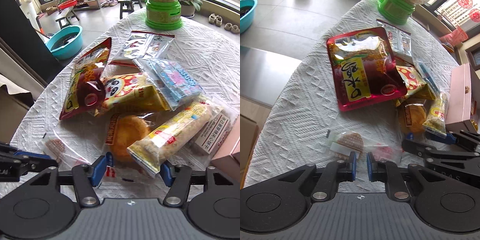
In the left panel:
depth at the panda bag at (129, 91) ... 15 cm
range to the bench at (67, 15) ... 117 cm
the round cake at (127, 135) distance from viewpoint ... 14 cm
